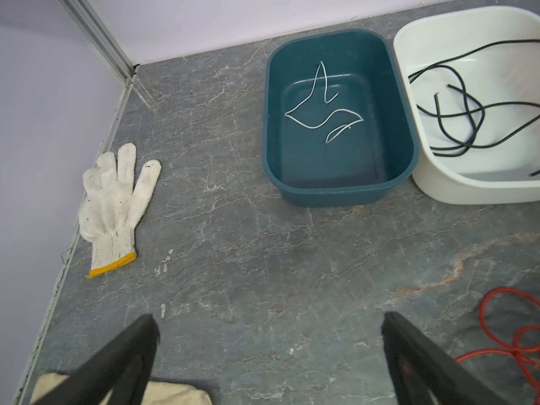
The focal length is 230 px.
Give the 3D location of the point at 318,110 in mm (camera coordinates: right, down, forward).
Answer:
(75, -135, 356)

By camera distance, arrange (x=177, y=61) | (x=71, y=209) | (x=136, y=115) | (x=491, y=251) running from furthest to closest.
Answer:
1. (x=177, y=61)
2. (x=136, y=115)
3. (x=71, y=209)
4. (x=491, y=251)

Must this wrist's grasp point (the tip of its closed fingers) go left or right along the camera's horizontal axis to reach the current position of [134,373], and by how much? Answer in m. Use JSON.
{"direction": "left", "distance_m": 0.046}

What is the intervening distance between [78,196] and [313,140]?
0.417 metres

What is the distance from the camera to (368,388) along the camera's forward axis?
0.219 m

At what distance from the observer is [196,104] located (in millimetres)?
421

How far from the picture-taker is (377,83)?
12.79 inches

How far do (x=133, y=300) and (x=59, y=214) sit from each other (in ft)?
0.688

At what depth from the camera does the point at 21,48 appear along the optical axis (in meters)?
0.344

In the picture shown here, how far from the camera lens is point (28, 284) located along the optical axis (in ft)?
1.036

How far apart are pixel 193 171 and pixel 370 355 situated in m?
0.316

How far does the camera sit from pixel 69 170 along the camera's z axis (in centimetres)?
39.1

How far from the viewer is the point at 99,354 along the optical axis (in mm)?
70

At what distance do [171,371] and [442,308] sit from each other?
0.961 ft

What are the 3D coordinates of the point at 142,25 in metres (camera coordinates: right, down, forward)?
(-0.269, -0.351, 0.470)

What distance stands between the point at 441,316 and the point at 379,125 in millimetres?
226

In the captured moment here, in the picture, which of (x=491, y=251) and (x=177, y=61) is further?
(x=177, y=61)

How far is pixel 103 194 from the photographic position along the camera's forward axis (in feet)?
1.196

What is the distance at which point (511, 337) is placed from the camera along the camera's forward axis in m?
0.216

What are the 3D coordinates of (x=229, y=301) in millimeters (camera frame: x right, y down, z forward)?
(-48, 110, 272)

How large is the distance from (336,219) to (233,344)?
181mm

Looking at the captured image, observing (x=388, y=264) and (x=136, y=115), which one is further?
(x=136, y=115)

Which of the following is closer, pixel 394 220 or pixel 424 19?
pixel 394 220

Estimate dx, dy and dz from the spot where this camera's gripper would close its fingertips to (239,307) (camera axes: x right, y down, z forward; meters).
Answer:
(-0.033, 0.065, 0.172)

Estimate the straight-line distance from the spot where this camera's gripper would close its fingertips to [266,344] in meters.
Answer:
0.179

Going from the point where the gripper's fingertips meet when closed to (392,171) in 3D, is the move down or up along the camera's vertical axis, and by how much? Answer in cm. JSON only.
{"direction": "up", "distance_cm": 8.4}

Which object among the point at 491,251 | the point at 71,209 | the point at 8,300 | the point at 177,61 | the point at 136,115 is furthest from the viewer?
the point at 177,61
